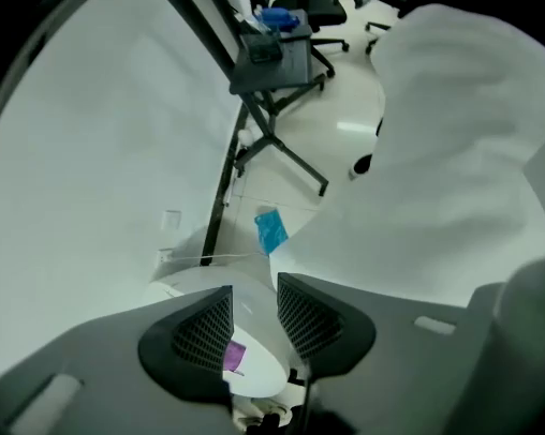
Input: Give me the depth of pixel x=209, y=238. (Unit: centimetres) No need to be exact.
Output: Approximately 96 cm.
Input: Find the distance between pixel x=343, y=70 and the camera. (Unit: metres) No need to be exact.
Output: I'd say 0.85 m.
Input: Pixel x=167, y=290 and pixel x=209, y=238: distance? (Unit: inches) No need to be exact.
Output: Best guess: 19 in.
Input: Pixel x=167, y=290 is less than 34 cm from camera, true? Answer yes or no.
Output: no
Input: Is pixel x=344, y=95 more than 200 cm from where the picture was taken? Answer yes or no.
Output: no
